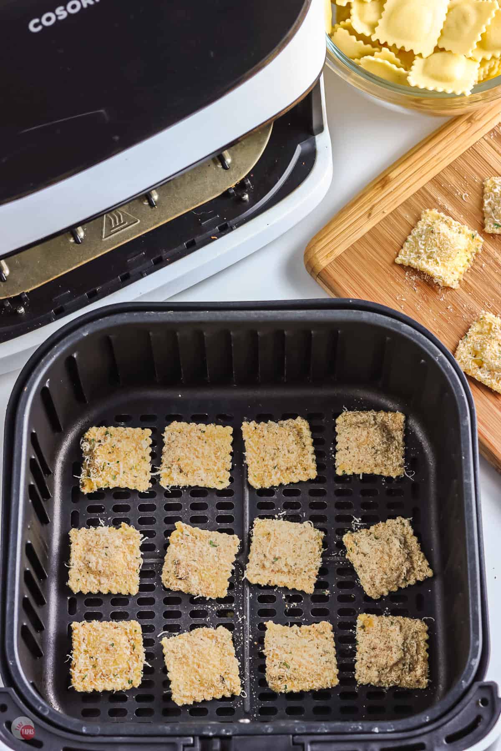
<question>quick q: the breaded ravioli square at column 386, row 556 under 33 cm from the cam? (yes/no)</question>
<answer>No.</answer>
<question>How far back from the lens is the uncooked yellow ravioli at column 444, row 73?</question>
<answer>78.4 cm.</answer>
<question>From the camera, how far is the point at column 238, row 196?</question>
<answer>74.8 cm.</answer>
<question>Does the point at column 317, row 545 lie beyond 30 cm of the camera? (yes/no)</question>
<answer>Yes.</answer>
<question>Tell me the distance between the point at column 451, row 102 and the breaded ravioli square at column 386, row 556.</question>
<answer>27.4 cm.</answer>
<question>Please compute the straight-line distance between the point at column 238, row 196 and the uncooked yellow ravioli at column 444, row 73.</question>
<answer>14.8 cm.</answer>
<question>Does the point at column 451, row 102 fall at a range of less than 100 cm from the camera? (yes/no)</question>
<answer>Yes.</answer>
